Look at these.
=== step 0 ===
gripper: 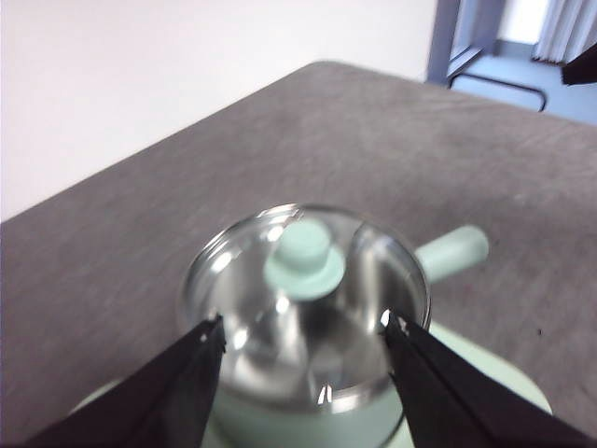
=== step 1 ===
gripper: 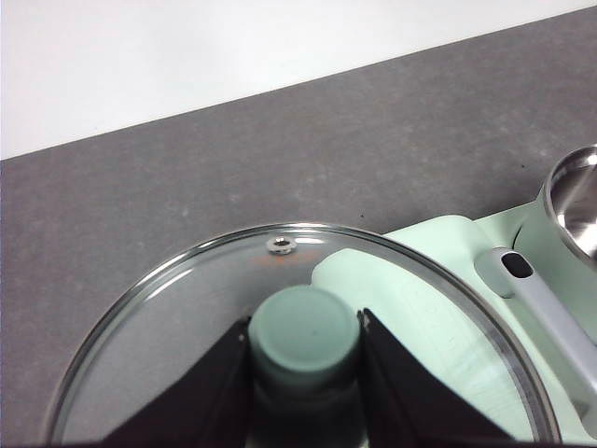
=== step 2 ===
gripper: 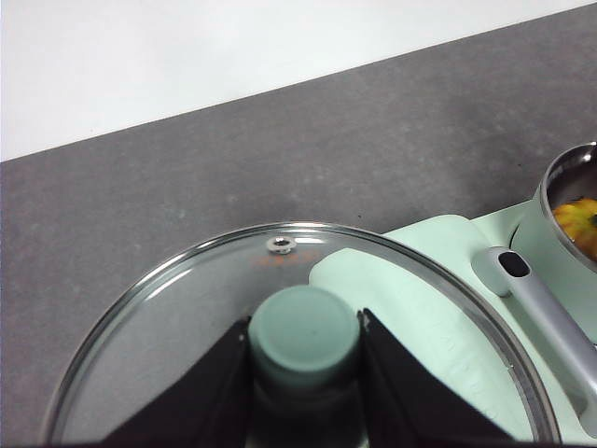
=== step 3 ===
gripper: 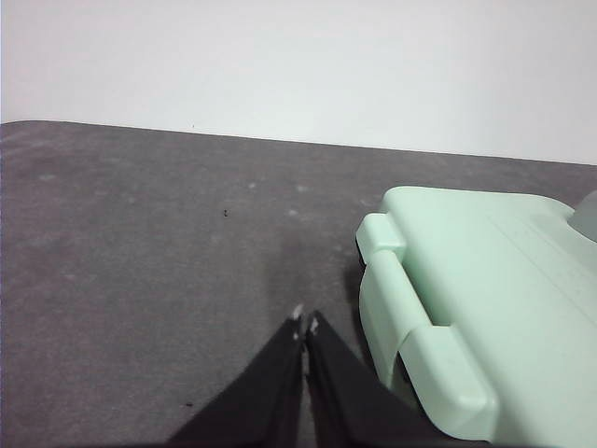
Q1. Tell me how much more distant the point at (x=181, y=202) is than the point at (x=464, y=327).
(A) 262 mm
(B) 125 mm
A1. (A) 262 mm

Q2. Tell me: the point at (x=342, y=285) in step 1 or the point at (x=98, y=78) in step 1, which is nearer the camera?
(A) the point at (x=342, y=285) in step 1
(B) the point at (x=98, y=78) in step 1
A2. (A) the point at (x=342, y=285) in step 1

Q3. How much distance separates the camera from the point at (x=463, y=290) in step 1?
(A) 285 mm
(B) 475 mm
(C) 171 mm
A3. (C) 171 mm

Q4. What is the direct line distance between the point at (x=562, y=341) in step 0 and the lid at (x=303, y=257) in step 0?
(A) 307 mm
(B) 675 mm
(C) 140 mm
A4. (A) 307 mm

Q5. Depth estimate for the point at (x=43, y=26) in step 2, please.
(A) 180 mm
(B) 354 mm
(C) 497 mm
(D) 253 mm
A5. (C) 497 mm

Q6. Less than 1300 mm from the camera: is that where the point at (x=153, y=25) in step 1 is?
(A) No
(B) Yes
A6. (B) Yes

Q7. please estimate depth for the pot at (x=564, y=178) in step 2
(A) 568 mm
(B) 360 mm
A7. (B) 360 mm

